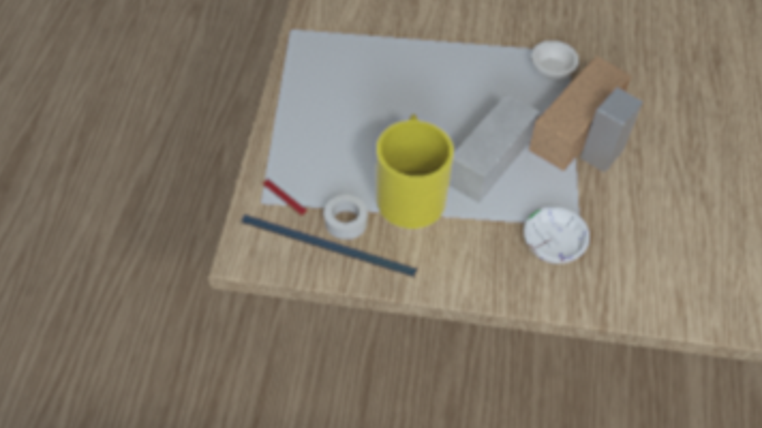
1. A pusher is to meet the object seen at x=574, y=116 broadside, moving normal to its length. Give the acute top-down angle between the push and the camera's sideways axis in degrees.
37
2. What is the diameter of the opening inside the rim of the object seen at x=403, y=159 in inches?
3.0
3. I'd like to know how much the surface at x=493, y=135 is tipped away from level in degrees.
0
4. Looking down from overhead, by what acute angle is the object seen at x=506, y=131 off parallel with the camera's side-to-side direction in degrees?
54
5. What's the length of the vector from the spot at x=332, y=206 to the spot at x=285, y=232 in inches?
2.4
